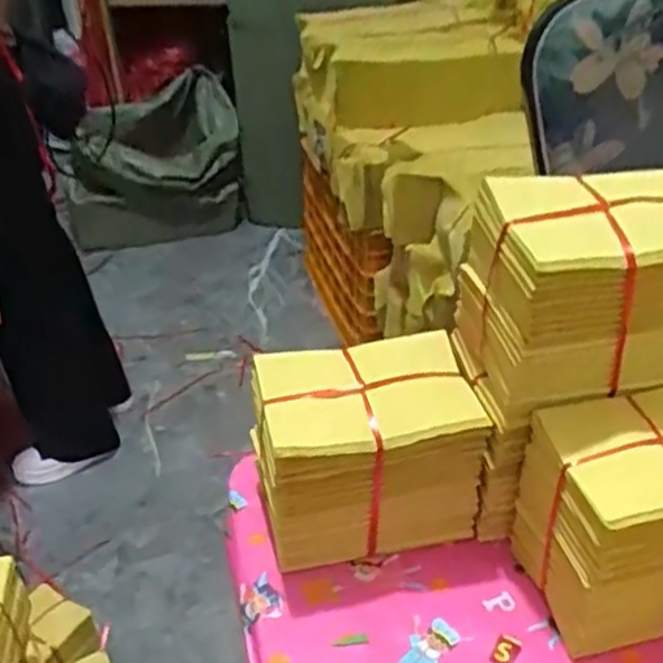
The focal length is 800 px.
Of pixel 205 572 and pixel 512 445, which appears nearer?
pixel 512 445

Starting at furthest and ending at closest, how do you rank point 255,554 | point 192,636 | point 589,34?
point 192,636 → point 589,34 → point 255,554

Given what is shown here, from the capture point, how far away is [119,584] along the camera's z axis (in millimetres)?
1524

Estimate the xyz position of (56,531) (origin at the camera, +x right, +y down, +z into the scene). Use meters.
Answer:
(-0.584, 0.432, 1.720)

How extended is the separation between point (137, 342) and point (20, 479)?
561mm

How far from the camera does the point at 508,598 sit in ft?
1.928

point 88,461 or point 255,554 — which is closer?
point 255,554

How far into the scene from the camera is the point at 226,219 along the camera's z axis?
109.32 inches

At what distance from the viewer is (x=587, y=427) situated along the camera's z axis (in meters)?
0.571

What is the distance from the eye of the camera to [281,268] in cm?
243.5

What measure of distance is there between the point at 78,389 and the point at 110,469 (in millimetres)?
200

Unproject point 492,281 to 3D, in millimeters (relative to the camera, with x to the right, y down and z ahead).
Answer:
(112, -34, 556)

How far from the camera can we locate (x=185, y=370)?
2138 mm

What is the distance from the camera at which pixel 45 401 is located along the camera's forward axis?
1877 mm

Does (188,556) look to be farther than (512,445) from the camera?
Yes

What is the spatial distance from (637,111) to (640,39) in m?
0.102

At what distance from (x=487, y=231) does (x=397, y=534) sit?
24.3 centimetres

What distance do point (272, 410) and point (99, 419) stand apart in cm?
143.1

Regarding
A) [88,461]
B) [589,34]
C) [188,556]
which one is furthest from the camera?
[88,461]

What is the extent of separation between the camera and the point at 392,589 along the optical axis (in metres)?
0.599

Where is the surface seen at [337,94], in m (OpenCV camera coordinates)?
(0.020, -0.544, 1.975)

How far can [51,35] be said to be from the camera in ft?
8.275

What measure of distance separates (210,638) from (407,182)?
3.156 feet
